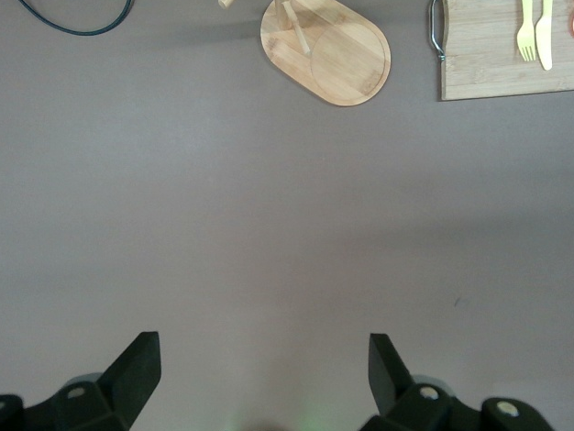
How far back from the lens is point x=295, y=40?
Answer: 22.2 in.
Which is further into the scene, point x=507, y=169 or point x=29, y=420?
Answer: Point x=507, y=169.
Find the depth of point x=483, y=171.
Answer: 23.9 in.
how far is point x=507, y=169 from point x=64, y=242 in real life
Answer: 31.1 in.
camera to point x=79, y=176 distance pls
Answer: 24.2 in.
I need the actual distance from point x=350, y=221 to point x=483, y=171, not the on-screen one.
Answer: 9.5 in.
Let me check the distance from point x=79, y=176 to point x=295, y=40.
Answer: 17.0 in.
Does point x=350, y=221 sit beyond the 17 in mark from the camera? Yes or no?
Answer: Yes.
